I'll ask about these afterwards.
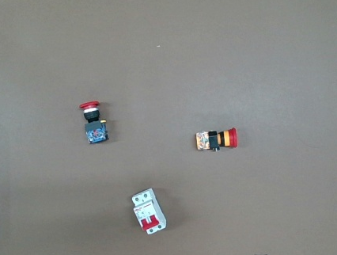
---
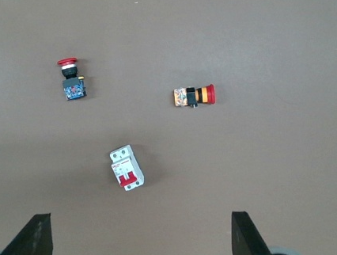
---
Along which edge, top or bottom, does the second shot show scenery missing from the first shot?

bottom

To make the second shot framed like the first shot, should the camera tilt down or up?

up

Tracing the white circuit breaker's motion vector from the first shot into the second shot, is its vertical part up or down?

up

